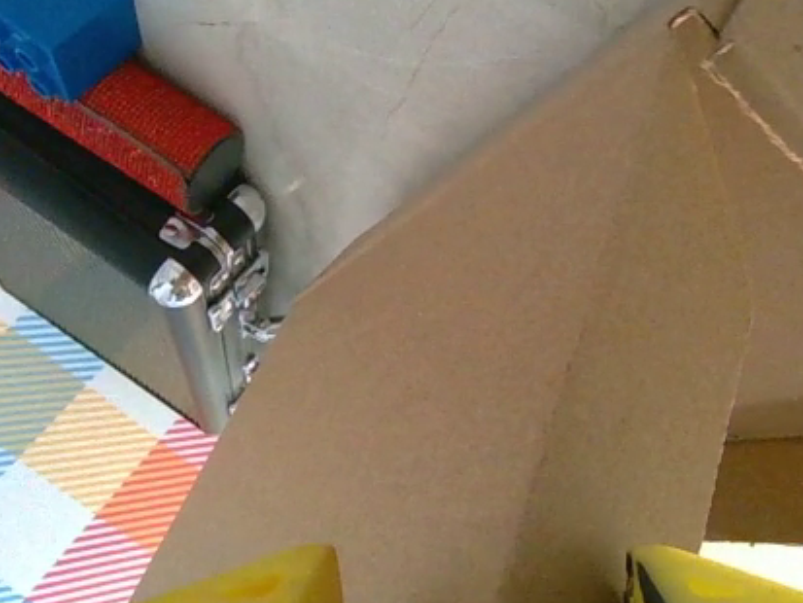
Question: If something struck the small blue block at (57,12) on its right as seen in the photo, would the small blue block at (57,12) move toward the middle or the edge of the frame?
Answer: The edge.

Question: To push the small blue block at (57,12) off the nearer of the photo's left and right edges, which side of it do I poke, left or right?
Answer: Right.

